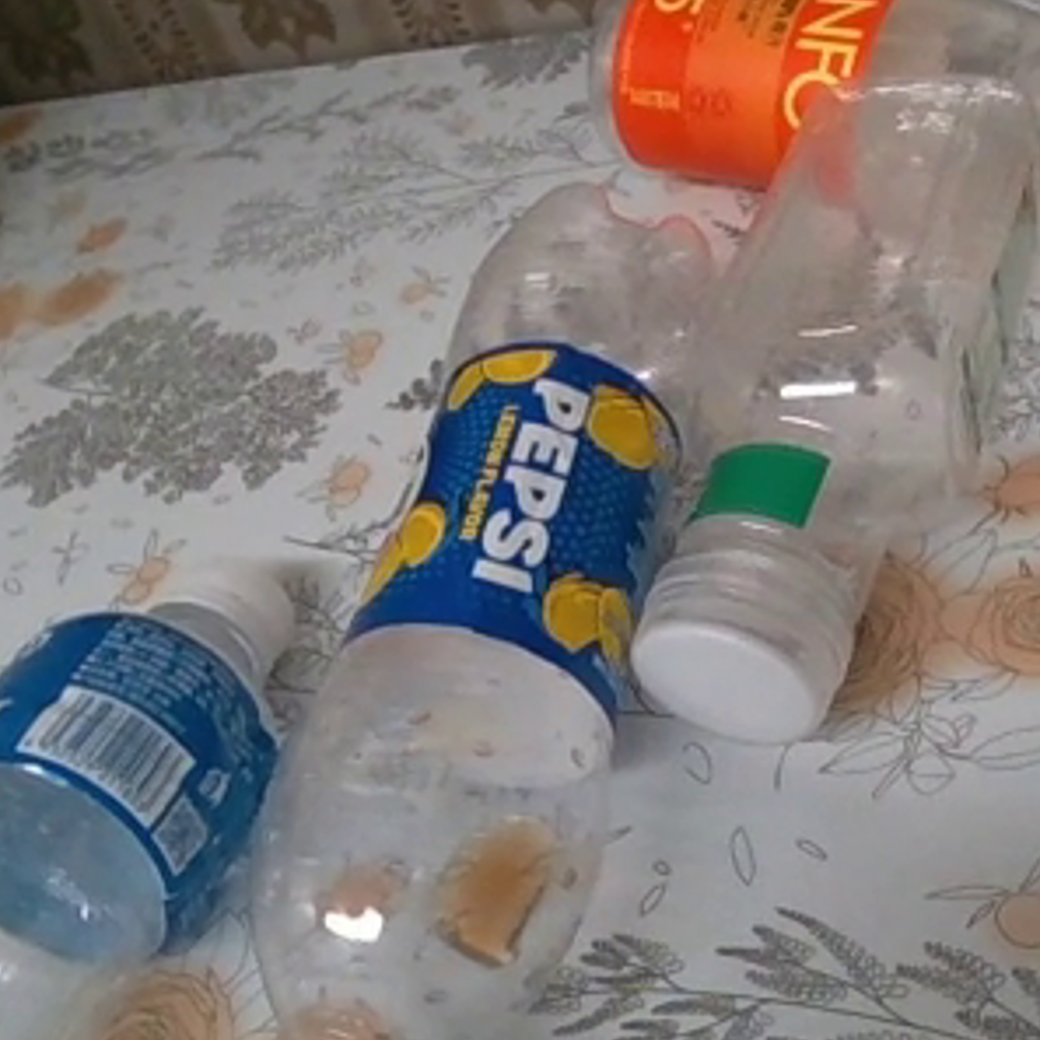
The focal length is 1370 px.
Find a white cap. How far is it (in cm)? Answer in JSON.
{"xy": [243, 593], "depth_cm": 32.5}
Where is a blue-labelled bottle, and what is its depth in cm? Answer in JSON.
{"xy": [432, 835], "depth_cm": 22.2}
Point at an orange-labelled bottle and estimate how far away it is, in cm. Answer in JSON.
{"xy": [712, 57], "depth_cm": 36.5}
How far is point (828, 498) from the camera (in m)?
0.264
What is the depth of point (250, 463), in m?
0.400
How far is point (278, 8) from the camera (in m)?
0.591
